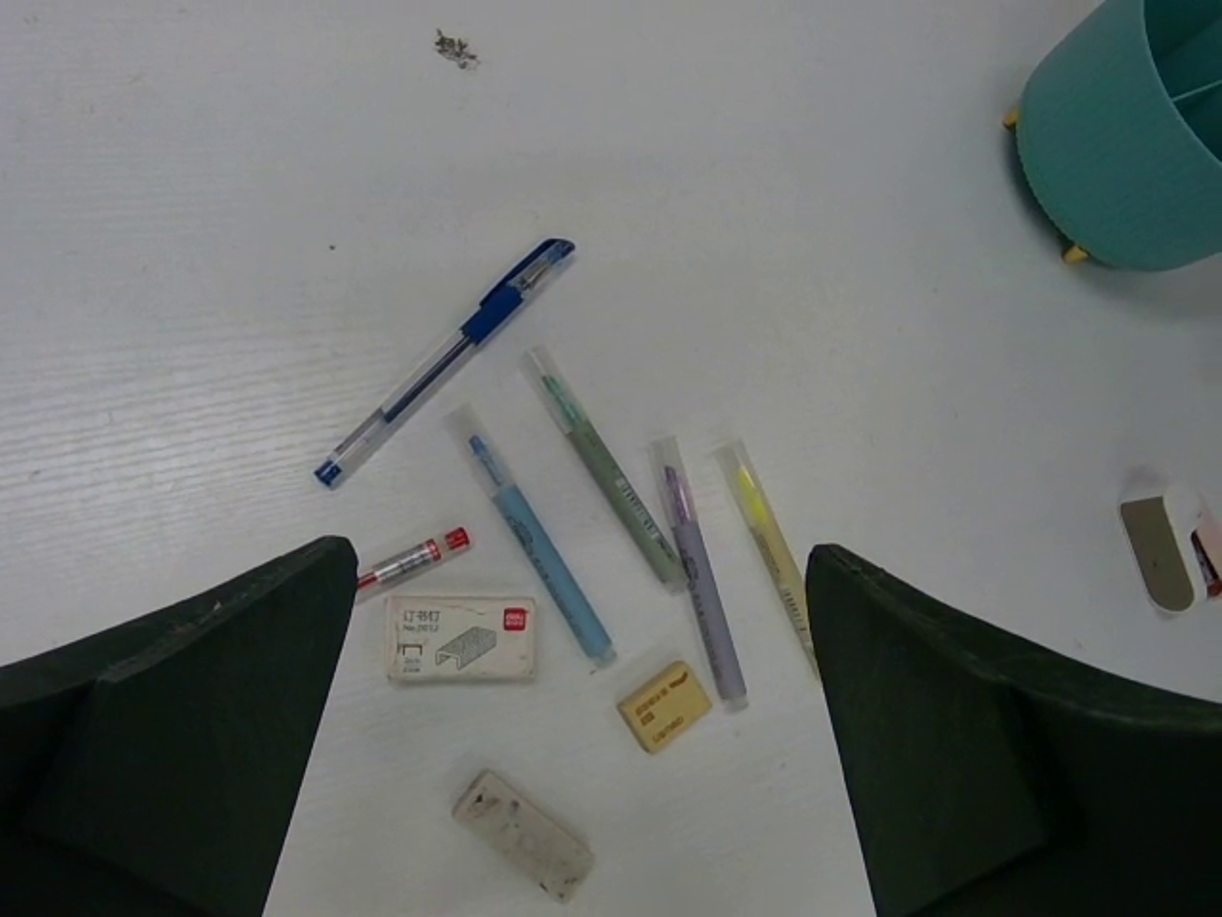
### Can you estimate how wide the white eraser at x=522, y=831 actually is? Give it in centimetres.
2.3 centimetres

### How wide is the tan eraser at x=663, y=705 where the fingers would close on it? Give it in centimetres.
Around 3.4 centimetres, I'd say.

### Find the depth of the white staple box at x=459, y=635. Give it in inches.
10.9 inches from the camera.

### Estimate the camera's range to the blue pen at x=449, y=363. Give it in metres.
Somewhere near 0.309 metres.

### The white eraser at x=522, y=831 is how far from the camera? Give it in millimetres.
274 millimetres or so.

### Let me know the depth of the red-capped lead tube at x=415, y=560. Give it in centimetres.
Somewhere near 28.7 centimetres.

